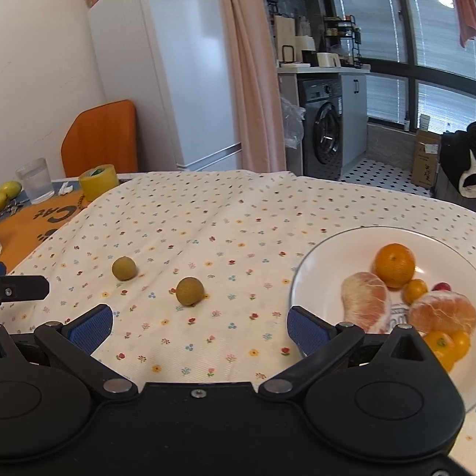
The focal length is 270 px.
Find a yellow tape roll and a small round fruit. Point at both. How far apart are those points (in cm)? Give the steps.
Yellow tape roll: at (100, 179), depth ≈ 50.2 cm
Small round fruit: at (124, 270), depth ≈ 29.6 cm
Gap in the image plane ≈ 19.1 cm
Depth gap = 50.2 − 29.6 = 20.6 cm
Distance = √(gap in the image plane² + depth gap²) = √(19.1² + 20.6²) = 28.1 cm
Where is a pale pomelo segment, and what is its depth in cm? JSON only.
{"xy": [364, 293], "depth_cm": 19.8}
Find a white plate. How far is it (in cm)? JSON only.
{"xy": [346, 253], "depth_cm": 23.6}
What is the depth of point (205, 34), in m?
0.83
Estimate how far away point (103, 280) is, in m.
0.31
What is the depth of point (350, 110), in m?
1.74
